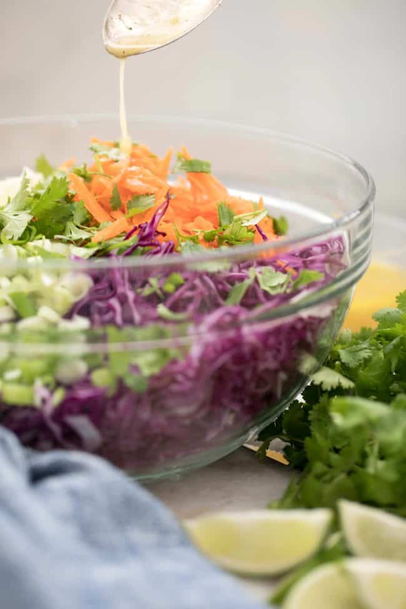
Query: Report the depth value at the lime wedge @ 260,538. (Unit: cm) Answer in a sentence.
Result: In camera coordinates, the lime wedge @ 260,538 has a depth of 46.0 cm.
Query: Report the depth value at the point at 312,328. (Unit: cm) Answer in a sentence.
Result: In camera coordinates, the point at 312,328 has a depth of 52.1 cm.
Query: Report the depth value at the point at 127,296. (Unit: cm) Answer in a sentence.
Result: In camera coordinates, the point at 127,296 has a depth of 48.4 cm.
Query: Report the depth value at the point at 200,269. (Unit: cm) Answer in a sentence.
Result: In camera coordinates, the point at 200,269 has a depth of 47.9 cm.
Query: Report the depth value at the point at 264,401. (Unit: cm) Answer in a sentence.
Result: In camera coordinates, the point at 264,401 has a depth of 52.3 cm.
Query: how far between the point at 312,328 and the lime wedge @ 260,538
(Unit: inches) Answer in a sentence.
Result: The vector from the point at 312,328 to the lime wedge @ 260,538 has a length of 4.0 in.
